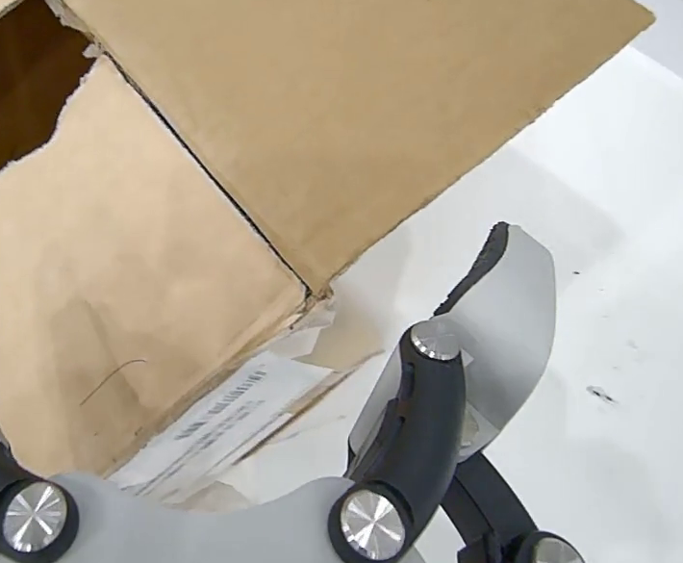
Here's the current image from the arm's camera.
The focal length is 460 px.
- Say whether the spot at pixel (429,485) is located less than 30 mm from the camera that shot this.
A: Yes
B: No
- B
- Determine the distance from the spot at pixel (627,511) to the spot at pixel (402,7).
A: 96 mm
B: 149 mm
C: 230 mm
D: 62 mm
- C
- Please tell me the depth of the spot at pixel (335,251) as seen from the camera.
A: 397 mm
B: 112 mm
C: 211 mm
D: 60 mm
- B
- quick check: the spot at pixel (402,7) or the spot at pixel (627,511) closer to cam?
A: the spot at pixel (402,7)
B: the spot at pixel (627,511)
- A
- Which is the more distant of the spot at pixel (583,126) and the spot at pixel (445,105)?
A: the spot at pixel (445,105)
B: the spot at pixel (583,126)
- B
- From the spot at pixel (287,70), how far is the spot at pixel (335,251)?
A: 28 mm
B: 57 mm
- B
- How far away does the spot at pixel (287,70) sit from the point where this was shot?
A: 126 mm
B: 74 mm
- A
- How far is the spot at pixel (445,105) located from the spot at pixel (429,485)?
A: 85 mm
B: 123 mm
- A
